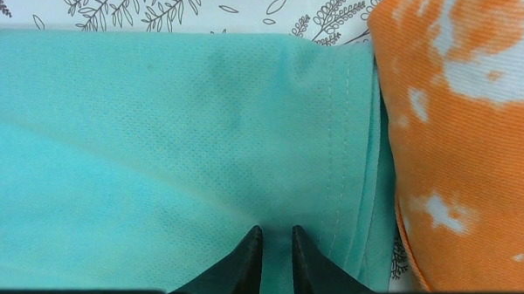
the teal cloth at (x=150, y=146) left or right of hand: left
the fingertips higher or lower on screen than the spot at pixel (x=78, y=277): higher
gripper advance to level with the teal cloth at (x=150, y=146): 2.6 centimetres
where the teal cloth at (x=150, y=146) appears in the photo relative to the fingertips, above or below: above
